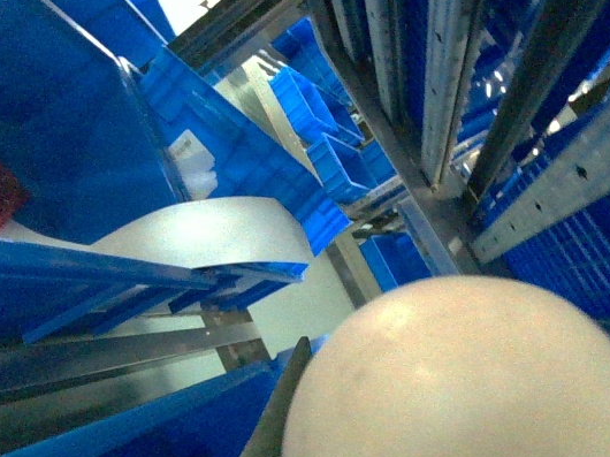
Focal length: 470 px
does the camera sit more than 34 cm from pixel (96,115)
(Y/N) Y
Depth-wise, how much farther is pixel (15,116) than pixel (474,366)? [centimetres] 52.4 cm
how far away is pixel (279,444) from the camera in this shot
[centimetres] 8.4 cm
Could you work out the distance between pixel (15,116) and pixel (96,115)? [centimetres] 9.6 cm
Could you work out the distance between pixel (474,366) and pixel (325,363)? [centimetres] 2.8 cm
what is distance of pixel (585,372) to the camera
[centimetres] 7.2 cm
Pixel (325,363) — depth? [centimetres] 8.9 cm
